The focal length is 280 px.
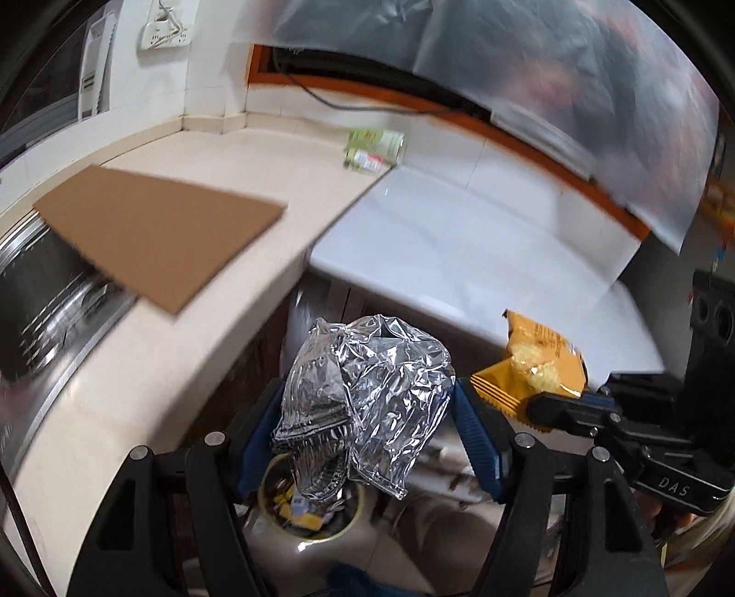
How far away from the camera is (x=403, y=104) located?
437mm

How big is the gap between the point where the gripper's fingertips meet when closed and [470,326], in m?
0.14

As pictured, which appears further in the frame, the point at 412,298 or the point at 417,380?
the point at 412,298

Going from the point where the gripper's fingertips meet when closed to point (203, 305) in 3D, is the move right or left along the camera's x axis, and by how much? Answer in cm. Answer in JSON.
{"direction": "left", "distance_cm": 11.8}

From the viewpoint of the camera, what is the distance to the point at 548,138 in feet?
1.15

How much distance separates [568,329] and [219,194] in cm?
44.3

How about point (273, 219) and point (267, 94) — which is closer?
point (273, 219)

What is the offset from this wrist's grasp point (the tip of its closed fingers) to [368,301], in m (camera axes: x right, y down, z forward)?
(0.002, -0.043, 0.127)

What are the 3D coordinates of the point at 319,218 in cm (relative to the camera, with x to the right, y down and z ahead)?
(-5.1, -10.0, 29.4)

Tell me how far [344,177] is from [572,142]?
416 mm

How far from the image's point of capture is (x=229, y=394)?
0.26 metres

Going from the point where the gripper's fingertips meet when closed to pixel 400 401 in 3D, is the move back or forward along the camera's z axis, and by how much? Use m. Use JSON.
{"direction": "back", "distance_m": 0.035}

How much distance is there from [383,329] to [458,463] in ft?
1.57

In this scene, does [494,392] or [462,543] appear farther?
[462,543]

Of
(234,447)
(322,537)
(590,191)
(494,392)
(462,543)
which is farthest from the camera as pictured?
(322,537)

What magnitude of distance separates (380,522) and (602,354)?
673mm

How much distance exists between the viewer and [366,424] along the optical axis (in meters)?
0.09

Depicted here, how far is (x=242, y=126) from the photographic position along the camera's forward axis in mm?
531

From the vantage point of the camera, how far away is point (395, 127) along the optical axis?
18.69 inches

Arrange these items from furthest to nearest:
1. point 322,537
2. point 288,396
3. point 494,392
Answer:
1. point 322,537
2. point 494,392
3. point 288,396

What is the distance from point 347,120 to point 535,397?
0.59m

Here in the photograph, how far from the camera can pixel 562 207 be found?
452 mm

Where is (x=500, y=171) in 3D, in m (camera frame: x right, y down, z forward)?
(0.265, -0.274, 0.461)

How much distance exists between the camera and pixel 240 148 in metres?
0.42

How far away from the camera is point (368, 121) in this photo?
0.48 m

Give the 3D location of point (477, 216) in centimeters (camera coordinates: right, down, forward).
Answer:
(18.4, -15.5, 42.6)

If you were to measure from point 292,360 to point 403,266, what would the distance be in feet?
0.60
